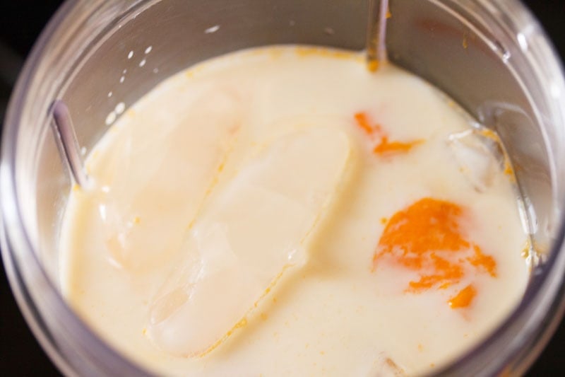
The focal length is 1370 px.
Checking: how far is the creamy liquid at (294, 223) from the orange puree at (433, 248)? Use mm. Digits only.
25
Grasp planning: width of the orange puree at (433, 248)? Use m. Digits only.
0.021
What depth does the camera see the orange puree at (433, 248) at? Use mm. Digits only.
244
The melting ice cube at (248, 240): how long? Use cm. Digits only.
5.0
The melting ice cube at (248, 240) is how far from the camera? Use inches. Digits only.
9.6
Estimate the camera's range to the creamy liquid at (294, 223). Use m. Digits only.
0.247
